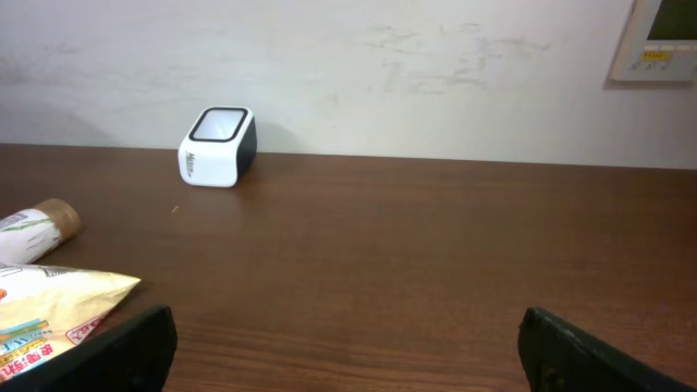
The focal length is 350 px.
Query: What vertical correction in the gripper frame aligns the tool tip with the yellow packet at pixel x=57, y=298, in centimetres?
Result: It's 10.7 centimetres down in the gripper's frame.
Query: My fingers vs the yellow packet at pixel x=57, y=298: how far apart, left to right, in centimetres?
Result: Approximately 21.5 centimetres left.
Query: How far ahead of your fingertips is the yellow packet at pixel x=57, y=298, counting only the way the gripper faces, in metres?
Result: It's 0.131 metres.
